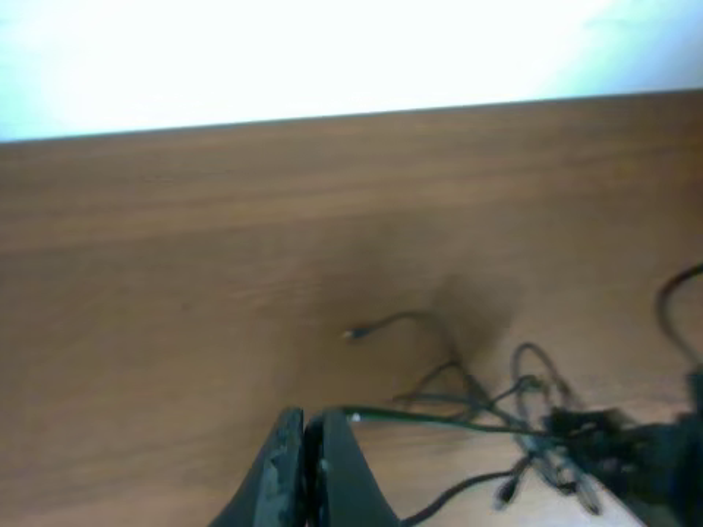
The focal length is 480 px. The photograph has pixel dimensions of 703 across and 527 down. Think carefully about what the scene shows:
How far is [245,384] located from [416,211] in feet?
0.95

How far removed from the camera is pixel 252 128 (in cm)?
61.4

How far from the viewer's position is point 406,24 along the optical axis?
20.64 inches

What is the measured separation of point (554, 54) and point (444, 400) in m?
0.45

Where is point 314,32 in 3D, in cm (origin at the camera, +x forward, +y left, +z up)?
(51.2, 4.1, 25.0)

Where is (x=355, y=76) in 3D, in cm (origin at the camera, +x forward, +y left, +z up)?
(58.3, -0.4, 22.9)

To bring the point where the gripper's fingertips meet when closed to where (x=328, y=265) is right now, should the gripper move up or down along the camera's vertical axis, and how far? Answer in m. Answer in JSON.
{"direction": "up", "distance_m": 0.031}

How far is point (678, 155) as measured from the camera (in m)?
0.68

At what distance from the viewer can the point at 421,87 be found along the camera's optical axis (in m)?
0.62

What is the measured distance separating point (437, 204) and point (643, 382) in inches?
12.23

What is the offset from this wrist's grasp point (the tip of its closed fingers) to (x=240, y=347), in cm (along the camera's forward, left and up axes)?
(41.6, 11.4, -5.8)

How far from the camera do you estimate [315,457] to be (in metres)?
0.07

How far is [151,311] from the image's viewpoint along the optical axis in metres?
0.51

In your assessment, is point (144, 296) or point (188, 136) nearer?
point (144, 296)

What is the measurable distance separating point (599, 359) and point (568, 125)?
32.7 cm

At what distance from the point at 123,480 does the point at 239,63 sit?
1.496 feet

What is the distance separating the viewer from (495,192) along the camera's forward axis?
2.045 feet

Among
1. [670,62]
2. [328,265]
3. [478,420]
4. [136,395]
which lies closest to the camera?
[136,395]

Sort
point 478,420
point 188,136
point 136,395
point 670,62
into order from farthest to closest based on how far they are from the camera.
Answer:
point 670,62
point 188,136
point 478,420
point 136,395

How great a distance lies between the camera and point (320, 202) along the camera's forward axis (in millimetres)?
586

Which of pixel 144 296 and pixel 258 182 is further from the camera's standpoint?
pixel 258 182

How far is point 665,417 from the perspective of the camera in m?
0.54

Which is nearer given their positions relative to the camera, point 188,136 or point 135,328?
point 135,328

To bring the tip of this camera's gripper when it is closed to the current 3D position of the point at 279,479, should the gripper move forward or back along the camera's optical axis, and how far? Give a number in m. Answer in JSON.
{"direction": "back", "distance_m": 0.030}

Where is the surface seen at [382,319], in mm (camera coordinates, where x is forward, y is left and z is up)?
(542, -35, -64)

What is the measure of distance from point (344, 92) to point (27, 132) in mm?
397

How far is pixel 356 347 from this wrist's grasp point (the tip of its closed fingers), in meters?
0.44
